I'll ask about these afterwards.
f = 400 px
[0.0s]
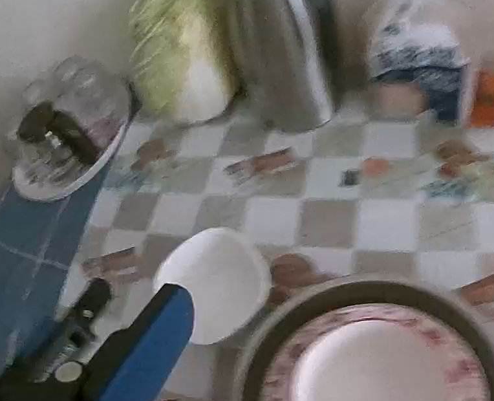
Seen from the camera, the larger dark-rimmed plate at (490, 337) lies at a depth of 267 millimeters.
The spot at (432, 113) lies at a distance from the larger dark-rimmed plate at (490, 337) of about 298 millimeters.
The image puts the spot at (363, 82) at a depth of 550 millimeters.
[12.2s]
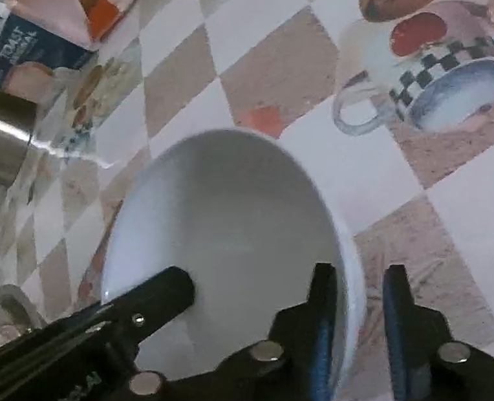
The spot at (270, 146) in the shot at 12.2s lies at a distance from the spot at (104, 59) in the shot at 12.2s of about 291 millimeters.
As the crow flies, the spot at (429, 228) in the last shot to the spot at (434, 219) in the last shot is 4 millimeters.
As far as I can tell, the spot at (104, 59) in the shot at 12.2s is 356 millimeters from the camera.
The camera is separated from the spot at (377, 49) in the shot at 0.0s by 406 millimeters.
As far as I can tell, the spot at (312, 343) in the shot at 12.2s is 85 millimeters from the camera.
